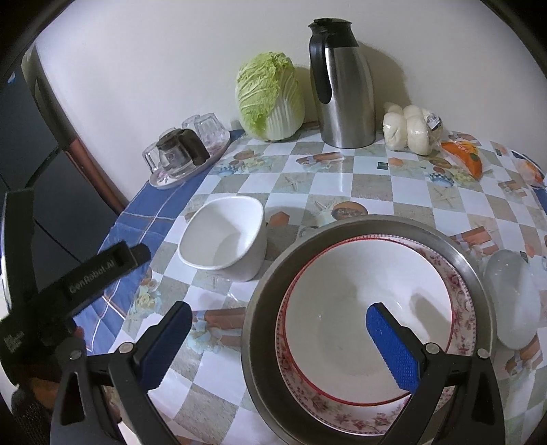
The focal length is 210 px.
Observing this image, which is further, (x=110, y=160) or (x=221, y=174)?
(x=110, y=160)

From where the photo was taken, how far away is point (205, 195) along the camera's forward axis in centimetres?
40.6

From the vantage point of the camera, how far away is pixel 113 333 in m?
0.263

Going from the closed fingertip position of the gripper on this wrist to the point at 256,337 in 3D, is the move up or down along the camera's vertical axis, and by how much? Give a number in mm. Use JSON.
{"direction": "down", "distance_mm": 43}

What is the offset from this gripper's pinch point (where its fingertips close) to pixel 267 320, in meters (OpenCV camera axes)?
(-0.010, 0.031, 0.042)

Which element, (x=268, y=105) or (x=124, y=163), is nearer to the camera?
(x=268, y=105)

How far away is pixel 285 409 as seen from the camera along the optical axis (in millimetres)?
121

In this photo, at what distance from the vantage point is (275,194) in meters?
0.349

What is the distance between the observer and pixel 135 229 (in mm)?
418

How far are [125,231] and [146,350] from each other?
1.637ft

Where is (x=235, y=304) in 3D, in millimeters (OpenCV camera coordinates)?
(-53, 78, 252)

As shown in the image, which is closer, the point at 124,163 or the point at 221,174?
the point at 221,174

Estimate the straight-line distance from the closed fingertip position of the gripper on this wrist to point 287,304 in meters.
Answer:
0.008

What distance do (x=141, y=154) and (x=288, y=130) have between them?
2.555 ft

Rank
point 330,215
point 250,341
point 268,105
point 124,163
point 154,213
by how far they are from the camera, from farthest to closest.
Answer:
point 124,163 → point 154,213 → point 268,105 → point 330,215 → point 250,341

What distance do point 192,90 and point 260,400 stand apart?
73.4cm

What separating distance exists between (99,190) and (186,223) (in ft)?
4.228

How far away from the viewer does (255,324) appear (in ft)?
0.553

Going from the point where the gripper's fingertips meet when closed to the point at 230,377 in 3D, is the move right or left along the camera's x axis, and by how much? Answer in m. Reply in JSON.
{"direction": "left", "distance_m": 0.053}

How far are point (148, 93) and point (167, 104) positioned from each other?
4.24 inches

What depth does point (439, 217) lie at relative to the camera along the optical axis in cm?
24.1

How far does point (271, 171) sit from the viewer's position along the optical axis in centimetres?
39.4

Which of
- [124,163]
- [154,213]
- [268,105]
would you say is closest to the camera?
[268,105]

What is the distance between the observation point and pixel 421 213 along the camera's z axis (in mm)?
254

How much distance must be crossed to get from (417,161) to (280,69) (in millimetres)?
321

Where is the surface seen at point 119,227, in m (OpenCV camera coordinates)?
(-0.424, -0.038, 0.449)

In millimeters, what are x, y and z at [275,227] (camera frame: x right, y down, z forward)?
(-3, -21, 308)
